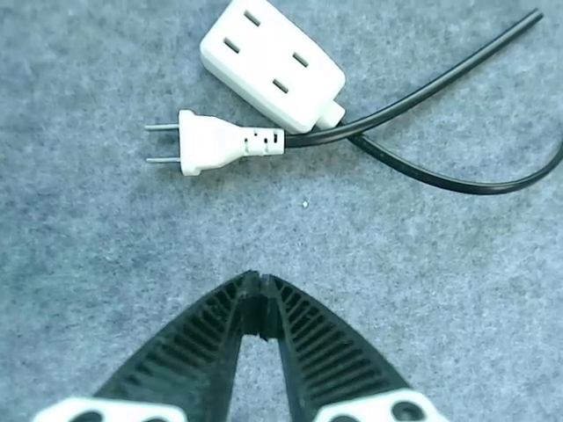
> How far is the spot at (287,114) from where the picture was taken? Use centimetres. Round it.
Approx. 15 centimeters.
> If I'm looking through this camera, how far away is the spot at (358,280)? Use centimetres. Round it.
Approx. 17 centimeters.
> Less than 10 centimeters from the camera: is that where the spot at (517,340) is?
No.
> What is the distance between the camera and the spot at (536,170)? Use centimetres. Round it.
Approx. 18 centimeters.
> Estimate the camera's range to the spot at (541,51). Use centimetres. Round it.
Approx. 18 centimeters.
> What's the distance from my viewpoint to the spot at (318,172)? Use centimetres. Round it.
Approx. 17 centimeters.
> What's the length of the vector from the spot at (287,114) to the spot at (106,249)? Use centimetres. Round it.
Approx. 9 centimeters.
